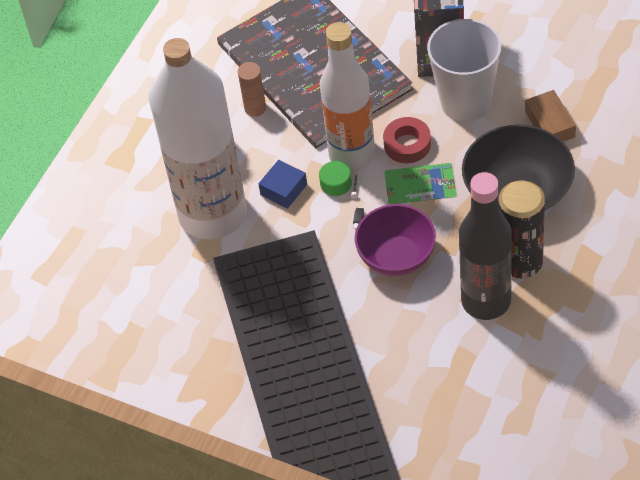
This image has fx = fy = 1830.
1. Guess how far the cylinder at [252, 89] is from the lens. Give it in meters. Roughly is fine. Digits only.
2.3
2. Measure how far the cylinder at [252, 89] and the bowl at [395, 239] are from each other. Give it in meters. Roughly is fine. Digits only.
0.3
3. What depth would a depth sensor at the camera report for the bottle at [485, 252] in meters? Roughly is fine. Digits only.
2.1
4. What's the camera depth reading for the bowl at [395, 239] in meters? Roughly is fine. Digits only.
2.3
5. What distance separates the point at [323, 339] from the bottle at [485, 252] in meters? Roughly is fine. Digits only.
0.2
